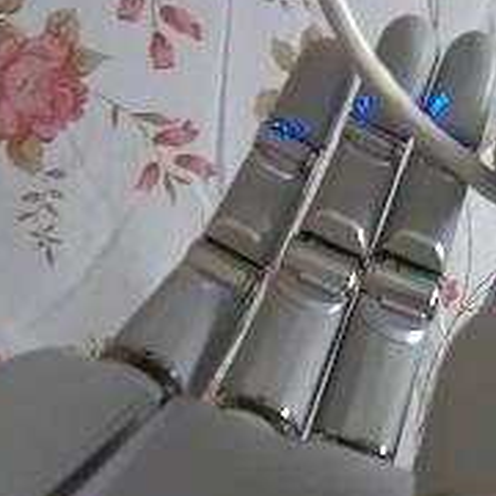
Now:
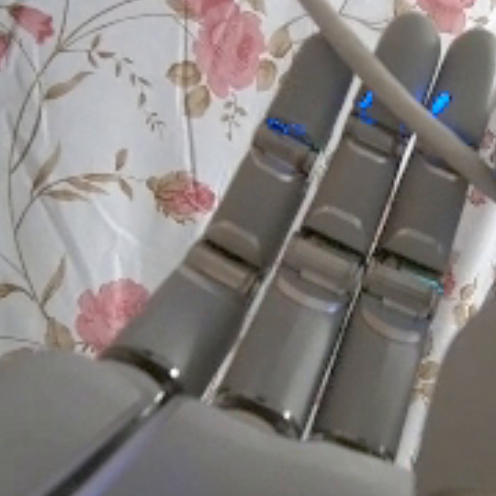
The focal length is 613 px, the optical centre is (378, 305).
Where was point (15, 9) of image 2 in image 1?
hidden
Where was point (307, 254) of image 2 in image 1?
moved
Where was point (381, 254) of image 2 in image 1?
moved
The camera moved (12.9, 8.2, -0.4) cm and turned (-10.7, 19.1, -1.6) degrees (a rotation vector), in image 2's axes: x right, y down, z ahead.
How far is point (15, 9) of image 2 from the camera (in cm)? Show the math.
Match in image 1: hidden, so can't triangulate
Estimated depth: about 38.6 cm
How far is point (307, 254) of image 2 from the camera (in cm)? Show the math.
Match in image 1: it moved, so can't triangulate
Estimated depth: about 11.3 cm
